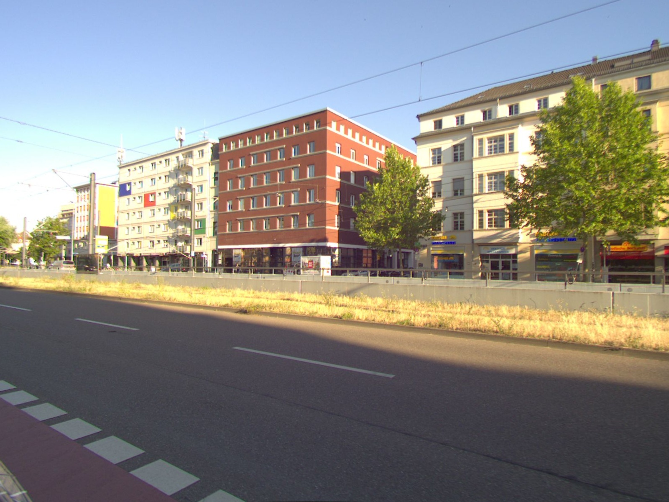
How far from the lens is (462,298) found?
499 inches

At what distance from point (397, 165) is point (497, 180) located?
32.4 feet

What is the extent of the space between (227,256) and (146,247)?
22.8m

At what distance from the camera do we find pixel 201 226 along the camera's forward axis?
6591 cm

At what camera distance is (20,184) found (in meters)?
23.1

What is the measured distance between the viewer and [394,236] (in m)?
36.0

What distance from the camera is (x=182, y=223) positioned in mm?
69759

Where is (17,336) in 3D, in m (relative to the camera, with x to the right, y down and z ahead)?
(-6.22, 1.63, 7.91)

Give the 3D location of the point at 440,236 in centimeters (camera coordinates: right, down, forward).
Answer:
(1082, -139, 4334)

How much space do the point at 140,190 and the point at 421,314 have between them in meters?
77.9

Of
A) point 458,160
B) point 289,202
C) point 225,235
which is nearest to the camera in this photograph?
point 458,160

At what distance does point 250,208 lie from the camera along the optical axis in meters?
59.7

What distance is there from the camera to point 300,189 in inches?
2134

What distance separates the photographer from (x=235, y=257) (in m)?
60.9

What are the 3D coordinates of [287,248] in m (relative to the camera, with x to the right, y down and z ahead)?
(-6.28, -0.33, 55.55)

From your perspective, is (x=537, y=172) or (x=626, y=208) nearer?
(x=626, y=208)

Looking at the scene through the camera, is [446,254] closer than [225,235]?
Yes

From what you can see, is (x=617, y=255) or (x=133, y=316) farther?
(x=617, y=255)

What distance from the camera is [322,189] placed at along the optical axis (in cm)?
5212

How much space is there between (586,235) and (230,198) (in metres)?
46.6

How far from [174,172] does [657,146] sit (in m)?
64.9

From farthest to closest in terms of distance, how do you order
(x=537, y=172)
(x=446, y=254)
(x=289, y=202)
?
(x=289, y=202)
(x=446, y=254)
(x=537, y=172)

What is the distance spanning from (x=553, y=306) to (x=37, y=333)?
40.3 feet
